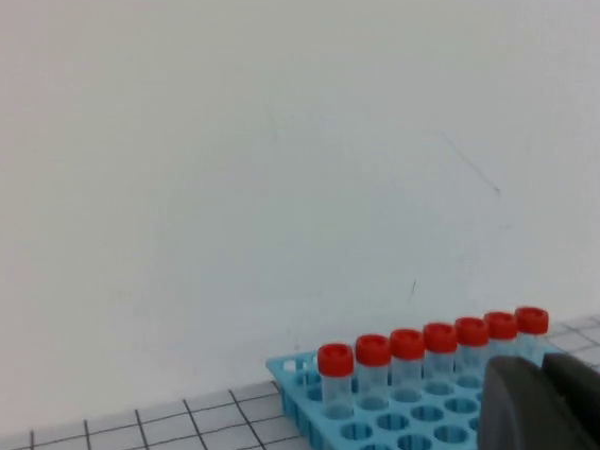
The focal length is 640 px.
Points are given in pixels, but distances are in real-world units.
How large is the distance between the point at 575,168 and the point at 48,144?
614 mm

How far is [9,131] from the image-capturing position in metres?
0.55

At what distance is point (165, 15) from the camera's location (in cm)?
57.7

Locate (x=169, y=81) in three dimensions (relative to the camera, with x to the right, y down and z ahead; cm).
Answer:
(-11.9, -13.1, 59.1)

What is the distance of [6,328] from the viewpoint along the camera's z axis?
582 mm

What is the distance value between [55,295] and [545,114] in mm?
581

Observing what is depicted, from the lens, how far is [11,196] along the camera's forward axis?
55.9 cm

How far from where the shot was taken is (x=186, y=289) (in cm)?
64.2

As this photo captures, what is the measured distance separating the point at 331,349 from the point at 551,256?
0.43 metres

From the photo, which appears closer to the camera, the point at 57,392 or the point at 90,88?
the point at 90,88

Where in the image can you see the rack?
[370,439]

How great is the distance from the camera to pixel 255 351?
2.264 feet

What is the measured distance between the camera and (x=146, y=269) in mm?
621

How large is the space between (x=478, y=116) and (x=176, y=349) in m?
0.42

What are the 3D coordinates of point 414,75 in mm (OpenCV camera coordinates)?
(122, -158, 694)

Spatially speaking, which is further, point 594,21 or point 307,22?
point 594,21

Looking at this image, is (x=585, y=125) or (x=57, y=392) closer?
(x=57, y=392)

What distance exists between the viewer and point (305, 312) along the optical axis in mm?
704
